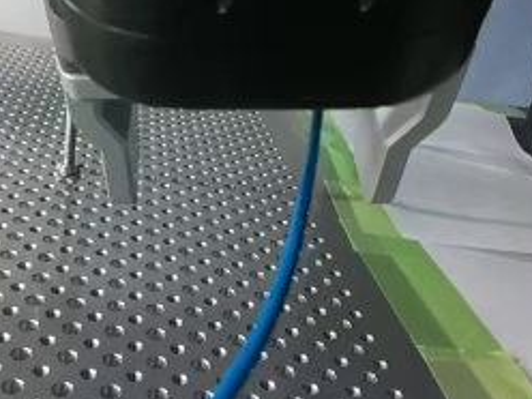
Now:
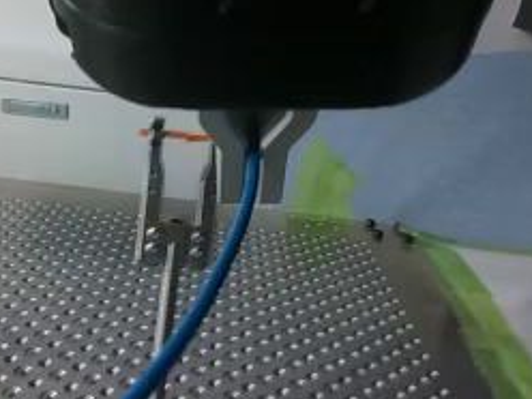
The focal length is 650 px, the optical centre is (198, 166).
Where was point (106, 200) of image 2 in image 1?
[26, 41]
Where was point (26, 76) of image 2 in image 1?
out of view
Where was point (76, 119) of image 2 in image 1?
out of view
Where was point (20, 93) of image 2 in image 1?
out of view
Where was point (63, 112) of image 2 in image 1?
out of view
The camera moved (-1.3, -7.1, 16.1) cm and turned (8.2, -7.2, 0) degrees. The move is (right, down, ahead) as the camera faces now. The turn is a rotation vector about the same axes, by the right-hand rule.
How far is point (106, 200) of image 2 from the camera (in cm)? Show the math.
In image 1: (26, 41)
Lens distortion: small
Without the rotation = (26, 41) rotated by (-8.2, 7.2, 0) degrees = (113, 137)
Parallax in y = 137 - 200 = -63 px
Pixels from centre = 137 - 166 = -29 px
Depth = (focal length × move down - pixels from centre × move ahead) / parallax = (650 × (-7.1) - (-29) × 16.1) / (-63) = (-4615 - (-466.9)) / (-63) = -4148.1 / (-63) = 65.8 cm
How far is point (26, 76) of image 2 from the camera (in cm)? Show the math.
In image 1: out of view, so can't triangulate
Estimated depth ≈ 112.9 cm
